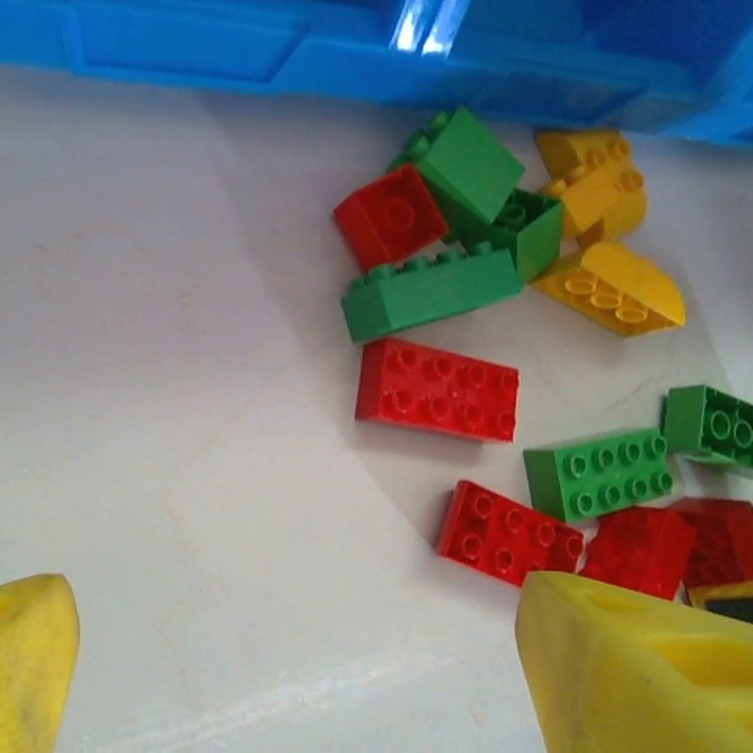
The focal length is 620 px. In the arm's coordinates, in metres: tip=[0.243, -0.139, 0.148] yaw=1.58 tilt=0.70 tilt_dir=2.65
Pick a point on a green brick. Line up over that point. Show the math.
Green brick: at (593, 477)
Where the gripper would land: (155, 530)
Offset right in the picture ≈ 0.182 m
Offset up in the picture ≈ 0.014 m
Picture right, in the arm's axes = (cos(yaw), sin(yaw)) = (cos(1.58), sin(1.58)) = (-0.009, 1.000)
Picture up, in the arm's axes = (-sin(yaw), cos(yaw)) = (-1.000, -0.009)
Move = offset right × picture right + offset up × picture up = 0.182 × (-0.009, 1.000) + 0.014 × (-1.000, -0.009) = (-0.016, 0.182) m
New position = tip + move = (0.243, -0.139) + (-0.016, 0.182) = (0.227, 0.043) m
Length of the move = √((-0.016)² + 0.182²) = 0.183 m
Already lined up (within 0.02 m)? 0.183 ≥ 0.02, so no
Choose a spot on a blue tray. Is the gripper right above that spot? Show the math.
Blue tray: at (653, 66)
Where the gripper would land: (155, 530)
Offset right in the picture ≈ 0.190 m
Offset up in the picture ≈ 0.181 m
Picture right, in the arm's axes = (cos(yaw), sin(yaw)) = (cos(1.58), sin(1.58)) = (-0.009, 1.000)
Picture up, in the arm's axes = (-sin(yaw), cos(yaw)) = (-1.000, -0.009)
Move = offset right × picture right + offset up × picture up = 0.190 × (-0.009, 1.000) + 0.181 × (-1.000, -0.009) = (-0.183, 0.188) m
New position = tip + move = (0.243, -0.139) + (-0.183, 0.188) = (0.060, 0.049) m
Length of the move = √((-0.183)² + 0.188²) = 0.262 m
Lined up (within 0.02 m)? 0.262 ≥ 0.02, so no
